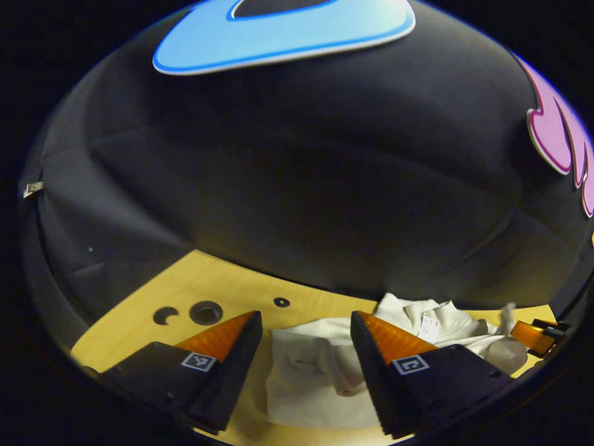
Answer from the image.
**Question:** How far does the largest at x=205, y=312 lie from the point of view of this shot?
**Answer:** 23.6 cm

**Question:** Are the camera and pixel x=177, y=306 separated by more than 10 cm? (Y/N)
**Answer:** Y

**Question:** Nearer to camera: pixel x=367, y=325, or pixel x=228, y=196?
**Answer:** pixel x=367, y=325

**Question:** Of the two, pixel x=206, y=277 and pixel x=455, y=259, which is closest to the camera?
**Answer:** pixel x=455, y=259

